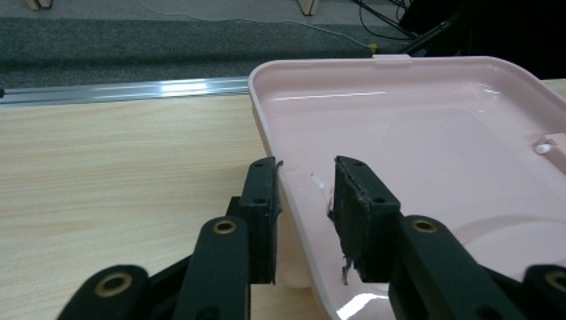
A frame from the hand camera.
[request] Which lies at a shorter distance from the camera: point column 321, row 283 or the open lid at column 427, row 134?
A: the open lid at column 427, row 134 B: point column 321, row 283
[reply] B
[request] Which of point column 499, row 131 and point column 276, row 27 is at the front, depth-wise?
A: point column 499, row 131 B: point column 276, row 27
[reply] A
[request] Estimate, in the real 3D scene, the distance from point column 321, row 283 to the open lid at column 427, row 134.
A: 8.0 inches B: 5.5 inches
[reply] B
[request] Which has the lower depth value, point column 559, row 124 or point column 167, row 87?
A: point column 559, row 124 B: point column 167, row 87
[reply] A
